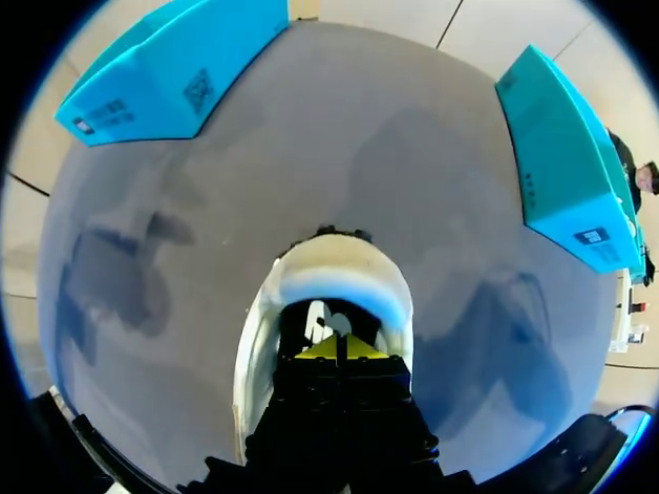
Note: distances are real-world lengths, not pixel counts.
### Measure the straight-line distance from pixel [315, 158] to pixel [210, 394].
248 millimetres.

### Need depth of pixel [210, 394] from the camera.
154 millimetres.

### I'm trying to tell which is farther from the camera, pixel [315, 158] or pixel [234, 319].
Pixel [315, 158].

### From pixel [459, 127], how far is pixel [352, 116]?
140 millimetres.

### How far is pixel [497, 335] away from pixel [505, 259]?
85 millimetres.

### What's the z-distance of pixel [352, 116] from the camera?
207 millimetres.

